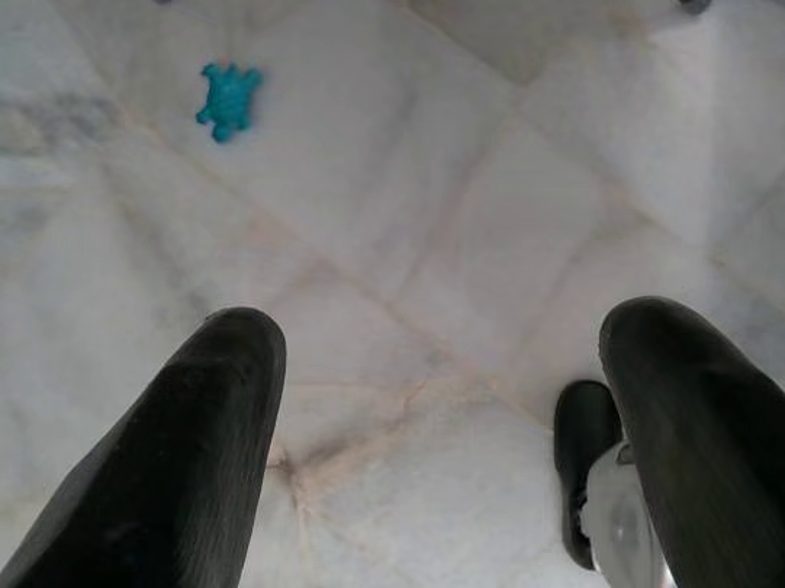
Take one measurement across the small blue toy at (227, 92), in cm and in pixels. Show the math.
Real span ≈ 9.1 cm
Endpoints: (217, 141), (233, 65)
Span in pixels = √((233 − 217)² + (141 − 65)²) = 78 px
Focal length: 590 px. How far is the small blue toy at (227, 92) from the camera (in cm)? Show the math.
Depth = focal length × real span ÷ span in pixels = 590 × 9.1 ÷ 78 = 68.8 cm
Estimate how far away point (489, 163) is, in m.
0.665
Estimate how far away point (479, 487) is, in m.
0.648
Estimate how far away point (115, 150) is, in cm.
71.6
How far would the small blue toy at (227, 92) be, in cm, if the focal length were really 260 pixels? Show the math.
Depth = focal length × real span ÷ span in pixels = 260 × 9.1 ÷ 78 = 30.3 cm
